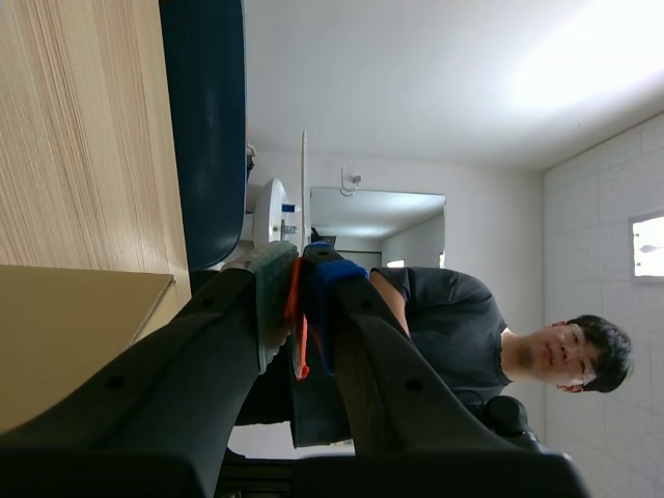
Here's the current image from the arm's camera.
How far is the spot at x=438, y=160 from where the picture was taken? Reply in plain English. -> It's roughly 2.76 m from the lens.
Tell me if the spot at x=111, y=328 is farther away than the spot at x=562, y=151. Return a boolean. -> false
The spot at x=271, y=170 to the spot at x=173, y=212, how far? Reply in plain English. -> 2.26 m or so.
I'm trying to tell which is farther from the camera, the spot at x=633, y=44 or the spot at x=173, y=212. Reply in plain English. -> My answer is the spot at x=633, y=44.
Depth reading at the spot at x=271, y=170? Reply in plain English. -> Roughly 2.71 m.
